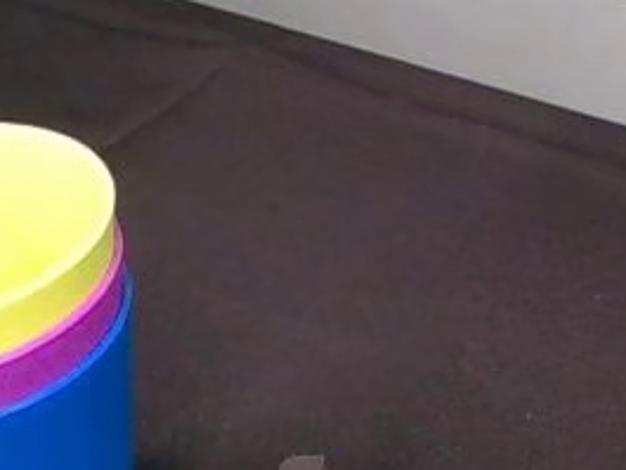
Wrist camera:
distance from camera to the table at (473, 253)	0.335 m
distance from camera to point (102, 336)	0.185 m
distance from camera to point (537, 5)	0.675 m
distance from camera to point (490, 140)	0.394 m
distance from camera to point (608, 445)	0.263 m
